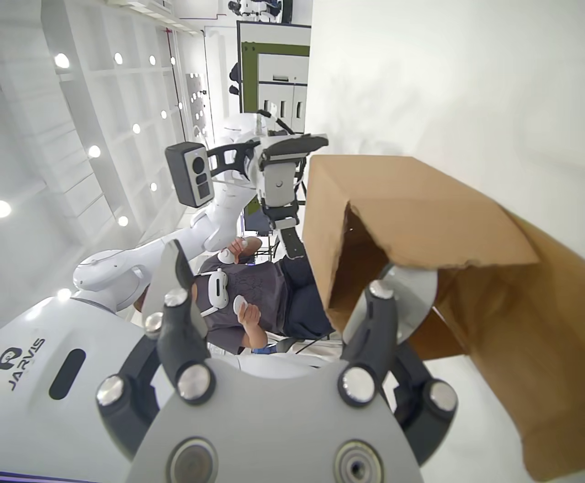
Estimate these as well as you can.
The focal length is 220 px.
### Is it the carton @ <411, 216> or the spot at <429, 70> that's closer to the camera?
That's the carton @ <411, 216>.

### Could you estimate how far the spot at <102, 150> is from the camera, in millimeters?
The spot at <102, 150> sits about 4560 mm away.

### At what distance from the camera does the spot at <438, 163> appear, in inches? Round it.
Estimated at 5 in.

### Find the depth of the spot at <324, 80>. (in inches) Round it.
I'd say 15 in.

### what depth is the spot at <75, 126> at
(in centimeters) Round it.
Roughly 399 cm.

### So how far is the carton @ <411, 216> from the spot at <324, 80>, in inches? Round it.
Straight line: 15 in.

